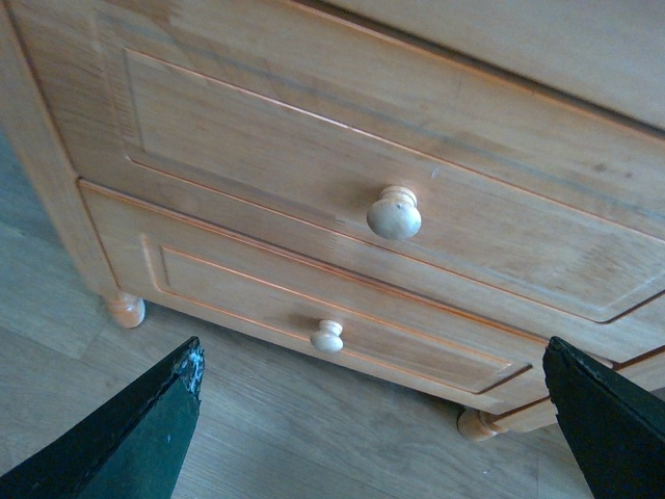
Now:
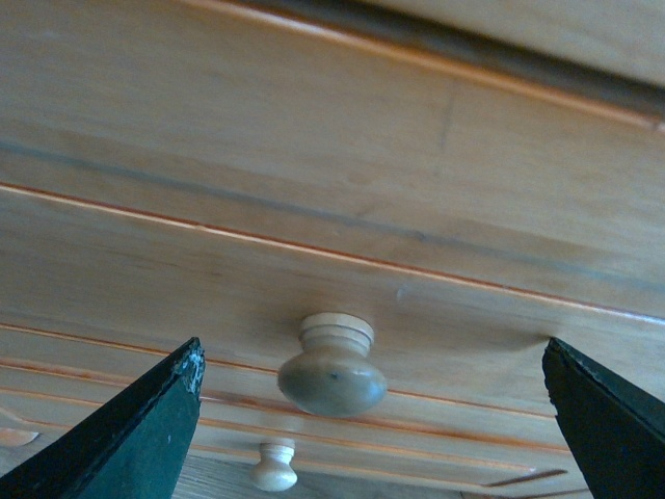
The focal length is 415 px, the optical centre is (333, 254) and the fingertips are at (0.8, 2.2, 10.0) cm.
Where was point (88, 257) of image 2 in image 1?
[289, 140]
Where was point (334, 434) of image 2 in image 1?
[374, 306]
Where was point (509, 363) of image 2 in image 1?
[487, 233]
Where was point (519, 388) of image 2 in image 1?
[493, 258]
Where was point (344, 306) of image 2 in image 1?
[404, 181]
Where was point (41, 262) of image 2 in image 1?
[265, 141]
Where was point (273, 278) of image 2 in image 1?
[374, 159]
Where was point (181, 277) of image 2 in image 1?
[329, 156]
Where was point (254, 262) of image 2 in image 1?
[367, 149]
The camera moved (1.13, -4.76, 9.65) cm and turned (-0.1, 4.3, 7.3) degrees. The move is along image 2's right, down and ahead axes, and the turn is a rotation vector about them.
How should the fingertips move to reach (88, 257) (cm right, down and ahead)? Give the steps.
In image 1: (289, 140)
Lens distortion: small
Corrected for the turn = (289, 140) rotated by (0.1, -4.3, -7.3) degrees = (243, 146)
Shift in x = 243 - 88 = 155 px
Pixels from centre = 243 - 333 = -90 px
Depth = (focal length × move right - pixels from centre × move ahead) / shift = (415 × 1.13 - (-90) × 9.65) / 155 = (468.95 - (-868.5)) / 155 = 1337.45 / 155 = 8.6 cm
Right of the camera = (x - centre x) × depth / focal length = (88 - 333) × 8.6 / 415 = -5.1 cm
Down from the camera = (y - centre y) × depth / focal length = (257 - 254) × 8.6 / 415 = 0.1 cm
Offset = (right, down, depth) - fingertips = (-5.1, 0.1, 8.6) - (0.8, 2.2, 10.0) = (-5.9, -2.1, -1.4) cm
Would closing now pinch that exact spot? no
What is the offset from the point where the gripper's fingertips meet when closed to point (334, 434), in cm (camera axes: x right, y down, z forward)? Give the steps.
In image 1: (374, 306)
Lens distortion: small
Corrected for the turn = (374, 306) rotated by (0.1, -4.3, -7.3) degrees = (349, 301)
Shift in y = 301 - 434 = -133 px
Pixels from centre = 301 - 254 = 47 px
Depth = (focal length × move down - pixels from centre × move ahead) / shift = (415 × (-4.76) - 47 × 9.65) / (-133) = (-1975.4 - 453.55) / (-133) = -2428.95 / (-133) = 18.3 cm
Right of the camera = (x - centre x) × depth / focal length = (334 - 333) × 18.3 / 415 = 0.0 cm
Down from the camera = (y - centre y) × depth / focal length = (434 - 254) × 18.3 / 415 = 7.9 cm
Offset = (right, down, depth) - fingertips = (0.0, 7.9, 18.3) - (0.8, 2.2, 10.0) = (-0.8, 5.7, 8.3) cm
Would closing now pinch that exact spot? no
